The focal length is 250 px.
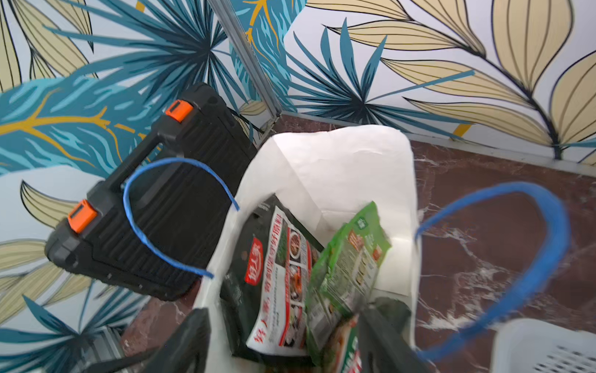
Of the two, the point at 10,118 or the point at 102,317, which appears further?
the point at 102,317

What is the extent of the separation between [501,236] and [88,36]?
0.77m

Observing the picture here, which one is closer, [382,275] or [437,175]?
[382,275]

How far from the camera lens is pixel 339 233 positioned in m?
0.38

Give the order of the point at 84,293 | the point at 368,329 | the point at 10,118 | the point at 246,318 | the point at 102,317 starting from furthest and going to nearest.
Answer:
the point at 102,317 → the point at 84,293 → the point at 10,118 → the point at 246,318 → the point at 368,329

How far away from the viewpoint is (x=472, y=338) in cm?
37.2

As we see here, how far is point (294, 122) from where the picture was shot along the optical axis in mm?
739

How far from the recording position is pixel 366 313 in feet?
0.30

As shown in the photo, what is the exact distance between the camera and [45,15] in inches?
14.30

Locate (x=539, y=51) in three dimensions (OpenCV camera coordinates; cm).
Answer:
(33.7, -17.6, 36.6)

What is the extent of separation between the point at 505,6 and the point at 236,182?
1.704 ft

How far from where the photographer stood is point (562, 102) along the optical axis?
399 millimetres

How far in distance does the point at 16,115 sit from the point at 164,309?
1.470 ft

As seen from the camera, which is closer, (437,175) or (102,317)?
(437,175)

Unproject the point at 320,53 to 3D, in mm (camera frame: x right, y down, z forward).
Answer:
(49, -283, 560)

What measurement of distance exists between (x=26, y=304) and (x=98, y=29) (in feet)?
1.67

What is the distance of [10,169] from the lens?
1.252 ft

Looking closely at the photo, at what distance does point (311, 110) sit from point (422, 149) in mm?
326

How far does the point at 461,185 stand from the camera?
19.09 inches

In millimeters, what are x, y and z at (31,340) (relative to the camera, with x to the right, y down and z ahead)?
(-548, 295, 479)

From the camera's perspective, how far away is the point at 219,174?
0.52 m

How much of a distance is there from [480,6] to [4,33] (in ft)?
2.28

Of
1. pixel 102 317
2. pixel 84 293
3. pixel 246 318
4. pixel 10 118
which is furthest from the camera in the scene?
pixel 102 317
